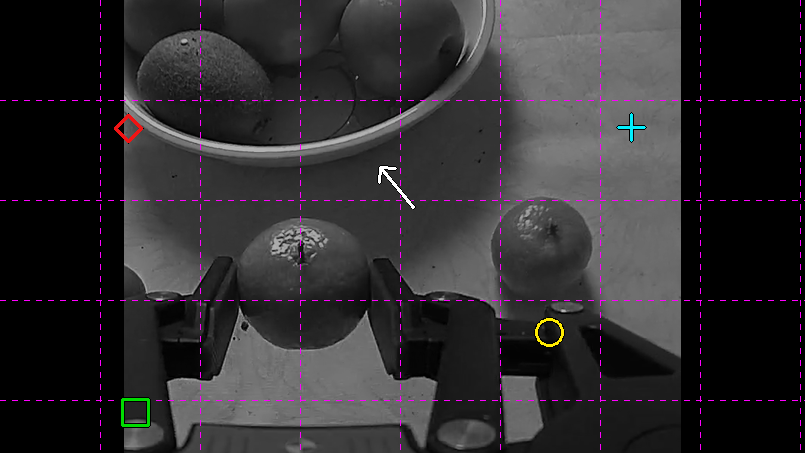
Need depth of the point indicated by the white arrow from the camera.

Close to 24.5 cm.

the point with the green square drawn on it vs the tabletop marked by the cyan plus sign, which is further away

My answer is the tabletop marked by the cyan plus sign.

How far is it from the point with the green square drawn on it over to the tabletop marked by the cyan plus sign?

Around 25.5 cm, point to point.

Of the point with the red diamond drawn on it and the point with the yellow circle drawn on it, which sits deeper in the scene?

The point with the red diamond drawn on it is more distant.

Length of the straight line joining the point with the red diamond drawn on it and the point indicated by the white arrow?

Roughly 12.6 cm.

